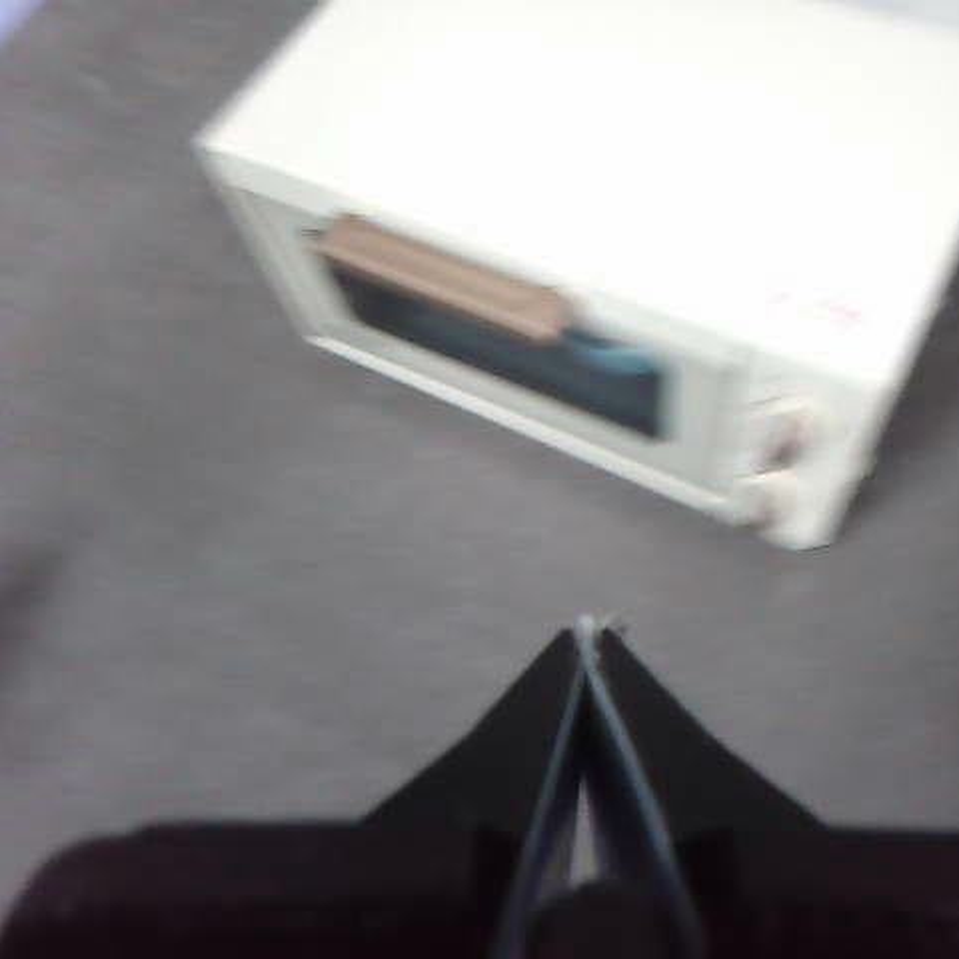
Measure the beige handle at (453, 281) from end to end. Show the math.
Real size ≈ 12.8 cm
Endpoints: (324, 233), (569, 325)
Size in pixels = √((569 - 324)² + (325 - 233)²) = 262 px
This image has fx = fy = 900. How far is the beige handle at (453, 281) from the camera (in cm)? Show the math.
Depth = focal length · real size / size in pixels = 900 · 12.8 / 262 = 44.0 cm
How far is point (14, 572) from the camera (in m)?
0.568
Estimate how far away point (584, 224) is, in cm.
40.4
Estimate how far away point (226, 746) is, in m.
0.513
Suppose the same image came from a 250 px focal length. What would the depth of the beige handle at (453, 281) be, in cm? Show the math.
Depth = focal length · real size / size in pixels = 250 · 12.8 / 262 = 12.2 cm
